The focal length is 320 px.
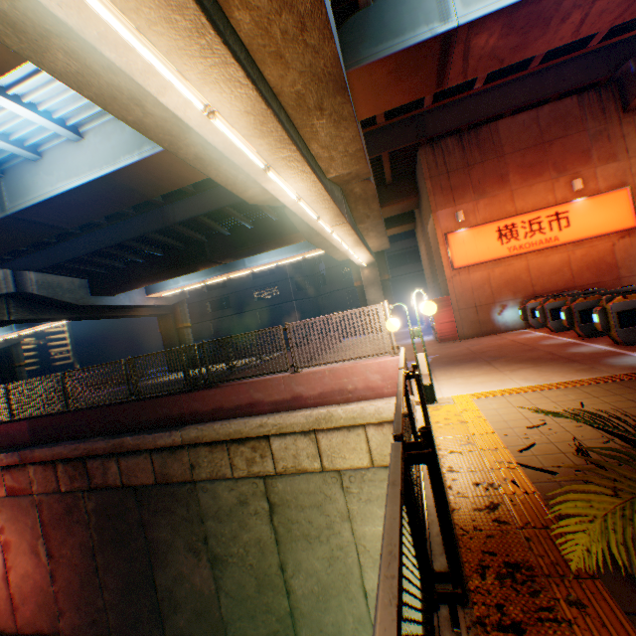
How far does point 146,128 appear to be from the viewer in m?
6.73

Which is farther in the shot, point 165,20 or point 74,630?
point 74,630

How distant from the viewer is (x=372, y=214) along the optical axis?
1664 centimetres

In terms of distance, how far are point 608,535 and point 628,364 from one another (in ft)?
21.8

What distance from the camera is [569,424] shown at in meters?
4.31

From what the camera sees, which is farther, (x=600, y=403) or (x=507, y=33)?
(x=507, y=33)

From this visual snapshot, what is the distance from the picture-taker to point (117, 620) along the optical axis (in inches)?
370

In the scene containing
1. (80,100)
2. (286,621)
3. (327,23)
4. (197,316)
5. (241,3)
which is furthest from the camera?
(197,316)

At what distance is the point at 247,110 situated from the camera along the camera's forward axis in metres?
5.93

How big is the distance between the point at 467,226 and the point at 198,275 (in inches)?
865

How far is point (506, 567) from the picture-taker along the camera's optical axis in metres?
2.34

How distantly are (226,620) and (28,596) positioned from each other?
7.36 metres

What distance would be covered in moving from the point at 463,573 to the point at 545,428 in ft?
9.34

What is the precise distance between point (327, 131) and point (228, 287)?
38.6 metres

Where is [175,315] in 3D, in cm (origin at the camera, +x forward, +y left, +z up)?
(3416, 1532, 27)

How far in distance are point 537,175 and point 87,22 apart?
15.2m

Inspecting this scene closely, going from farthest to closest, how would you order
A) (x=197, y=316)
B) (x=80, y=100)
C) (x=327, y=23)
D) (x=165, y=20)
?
(x=197, y=316) > (x=80, y=100) > (x=327, y=23) > (x=165, y=20)

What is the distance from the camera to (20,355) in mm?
41719

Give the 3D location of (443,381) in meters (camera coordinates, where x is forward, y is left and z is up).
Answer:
(7.86, -3.11, -1.56)

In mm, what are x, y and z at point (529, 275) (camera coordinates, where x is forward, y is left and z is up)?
(13367, -8877, 1775)

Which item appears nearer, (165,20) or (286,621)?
(165,20)

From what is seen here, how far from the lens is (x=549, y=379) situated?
6355 millimetres

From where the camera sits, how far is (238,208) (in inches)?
717
